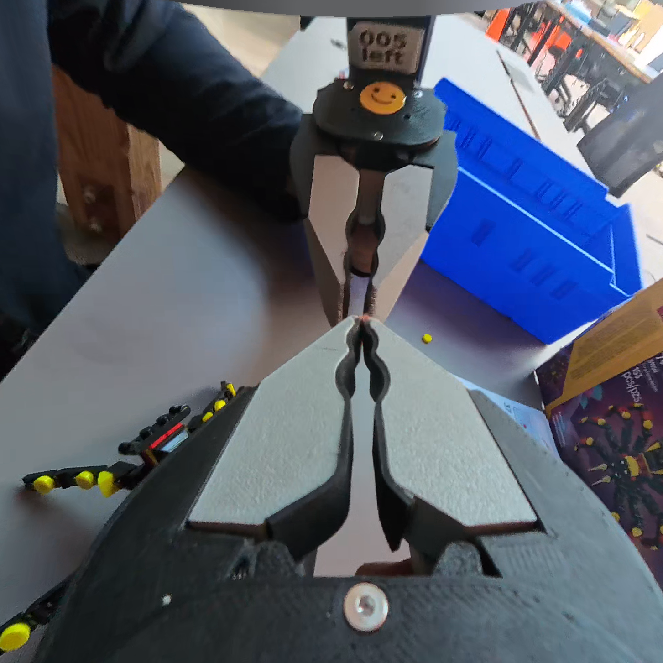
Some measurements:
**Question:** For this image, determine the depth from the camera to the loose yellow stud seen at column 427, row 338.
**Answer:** about 32.2 cm

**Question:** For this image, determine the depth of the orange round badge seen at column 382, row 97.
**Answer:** about 21.6 cm

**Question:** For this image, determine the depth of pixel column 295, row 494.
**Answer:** about 6.8 cm

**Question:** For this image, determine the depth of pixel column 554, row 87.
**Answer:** about 395.4 cm

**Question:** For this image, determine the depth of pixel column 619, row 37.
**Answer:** about 384.2 cm

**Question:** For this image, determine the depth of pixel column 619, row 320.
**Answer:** about 27.1 cm

